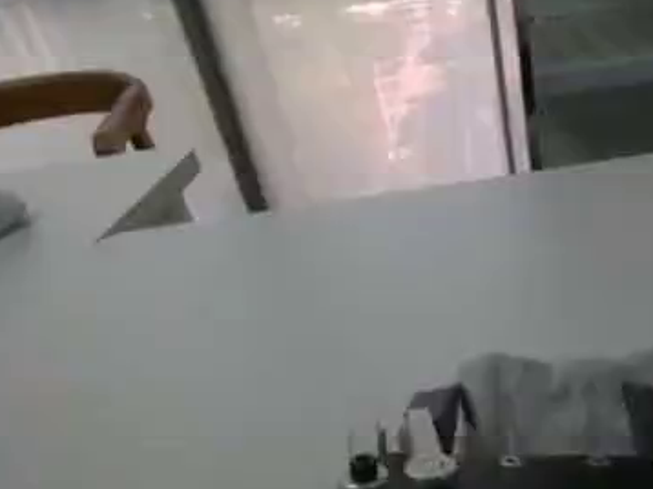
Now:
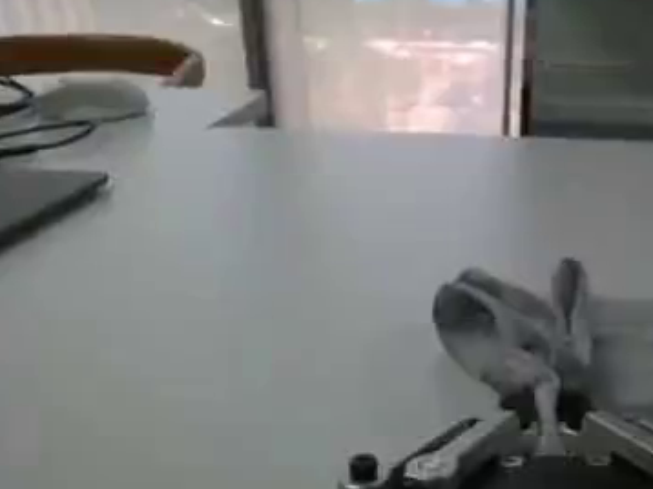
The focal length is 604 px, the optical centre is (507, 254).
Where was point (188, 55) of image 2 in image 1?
[128, 84]
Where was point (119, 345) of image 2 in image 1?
out of view
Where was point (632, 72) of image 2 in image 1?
[641, 11]
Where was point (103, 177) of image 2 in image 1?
out of view
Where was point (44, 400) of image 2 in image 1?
out of view
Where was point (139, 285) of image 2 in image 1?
out of view
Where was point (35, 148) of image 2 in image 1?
out of view
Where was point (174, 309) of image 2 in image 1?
out of view
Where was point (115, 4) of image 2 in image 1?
[39, 38]
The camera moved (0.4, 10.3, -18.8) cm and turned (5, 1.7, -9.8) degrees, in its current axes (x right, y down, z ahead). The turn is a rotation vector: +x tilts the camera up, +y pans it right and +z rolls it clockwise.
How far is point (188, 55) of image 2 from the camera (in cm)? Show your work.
Match in image 1: (128, 84)
Lens distortion: small
Without the rotation = (128, 84) rotated by (-5, -1.7, 9.8) degrees = (143, 74)
Disparity in x = 143 - 188 = -45 px
Pixels from centre = 143 - 507 = -364 px
Depth = (focal length × move right - pixels from centre × move ahead) / disparity = (604 × 0.4 - (-364) × (-18.8)) / (-45) = (241.6 - 6843.2) / (-45) = -6601.6 / (-45) = 146.7 cm
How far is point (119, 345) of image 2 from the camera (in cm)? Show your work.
Match in image 1: out of view, so can't triangulate
Depth ≈ 25.7 cm
